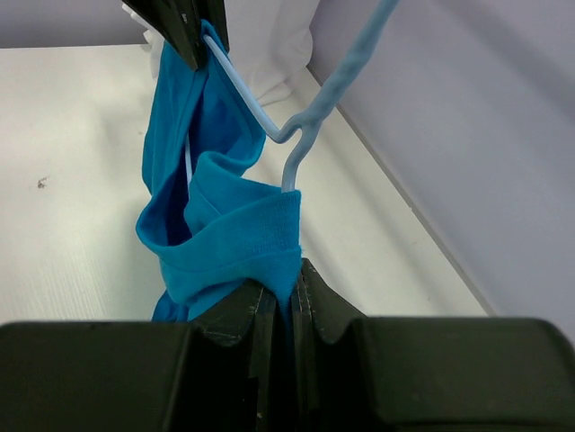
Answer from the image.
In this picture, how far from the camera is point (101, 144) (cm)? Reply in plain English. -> The photo places point (101, 144) at a depth of 53.6cm.
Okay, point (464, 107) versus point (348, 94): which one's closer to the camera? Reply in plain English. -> Of point (348, 94) and point (464, 107), the one nearer the lens is point (464, 107).
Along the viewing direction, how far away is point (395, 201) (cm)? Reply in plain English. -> Measured from the camera, point (395, 201) is 67.3cm away.
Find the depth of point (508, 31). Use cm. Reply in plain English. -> The camera depth at point (508, 31) is 49.6cm.
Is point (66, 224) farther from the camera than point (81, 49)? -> no
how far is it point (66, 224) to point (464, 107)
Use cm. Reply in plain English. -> The vector from point (66, 224) to point (464, 107) has a length of 62.0cm.
